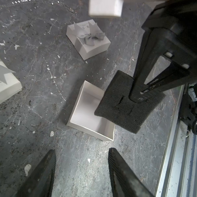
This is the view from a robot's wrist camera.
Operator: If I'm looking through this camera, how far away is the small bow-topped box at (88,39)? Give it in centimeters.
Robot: 23.1 cm.
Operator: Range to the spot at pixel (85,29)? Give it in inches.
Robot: 9.5 in.
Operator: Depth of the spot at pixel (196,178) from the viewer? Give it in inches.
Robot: 10.3 in.
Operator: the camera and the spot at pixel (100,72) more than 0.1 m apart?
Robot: Yes.
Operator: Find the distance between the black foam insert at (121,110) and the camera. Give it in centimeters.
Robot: 15.7 cm.
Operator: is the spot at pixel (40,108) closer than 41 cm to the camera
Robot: Yes.
